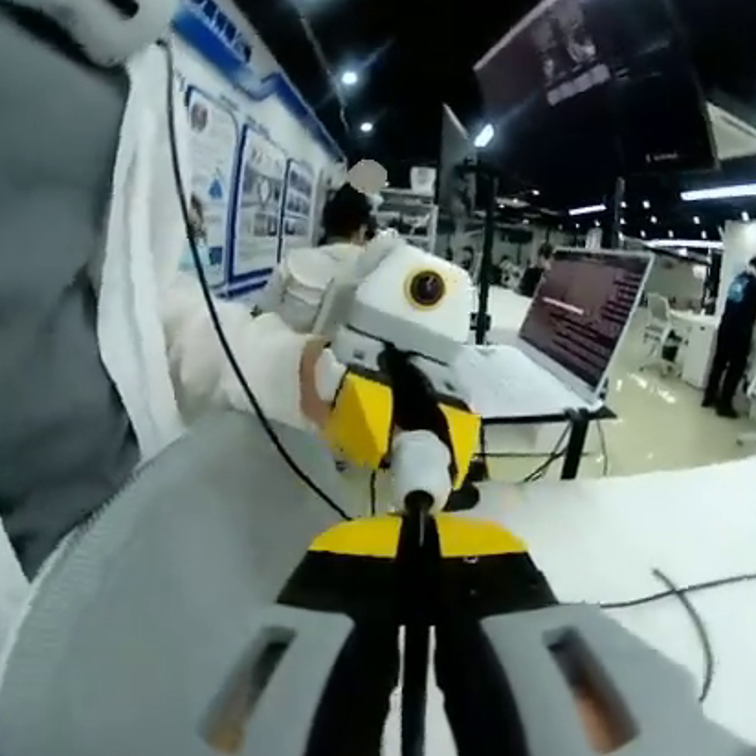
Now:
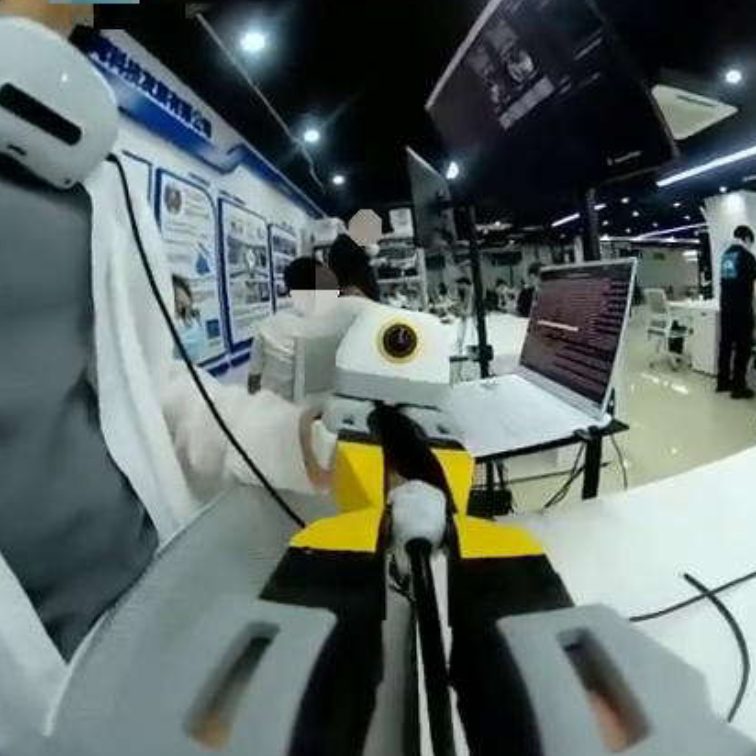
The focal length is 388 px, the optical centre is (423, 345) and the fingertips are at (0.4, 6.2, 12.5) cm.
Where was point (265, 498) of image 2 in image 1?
[254, 427]
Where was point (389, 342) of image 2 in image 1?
[416, 287]
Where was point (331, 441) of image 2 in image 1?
[338, 372]
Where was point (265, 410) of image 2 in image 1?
[268, 333]
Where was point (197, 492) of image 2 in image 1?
[184, 411]
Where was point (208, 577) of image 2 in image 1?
[186, 502]
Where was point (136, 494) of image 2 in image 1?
[123, 404]
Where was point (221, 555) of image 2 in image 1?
[201, 481]
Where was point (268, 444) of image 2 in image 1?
[266, 369]
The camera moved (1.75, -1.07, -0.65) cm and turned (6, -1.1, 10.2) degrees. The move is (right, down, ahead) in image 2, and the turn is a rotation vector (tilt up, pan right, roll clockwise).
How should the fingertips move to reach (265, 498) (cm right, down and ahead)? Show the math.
In image 1: (254, 427)
Lens distortion: too large to triangulate
Depth ≈ 29.2 cm
Right of the camera ≈ -13.5 cm
Down from the camera ≈ 13.0 cm
Offset = (right, down, depth) - fingertips = (-13.5, 13.0, 29.2) - (0.4, 6.2, 12.5) = (-13.9, 6.8, 16.7) cm
Would the fingertips close on that exact spot? no
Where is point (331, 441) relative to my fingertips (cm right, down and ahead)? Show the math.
In image 1: (338, 372)
Lens distortion: too large to triangulate
Depth ≈ 19.3 cm
Right of the camera ≈ -4.8 cm
Down from the camera ≈ 5.0 cm
Offset = (right, down, depth) - fingertips = (-4.8, 5.0, 19.3) - (0.4, 6.2, 12.5) = (-5.2, -1.2, 6.8) cm
Would the fingertips close on that exact spot? no
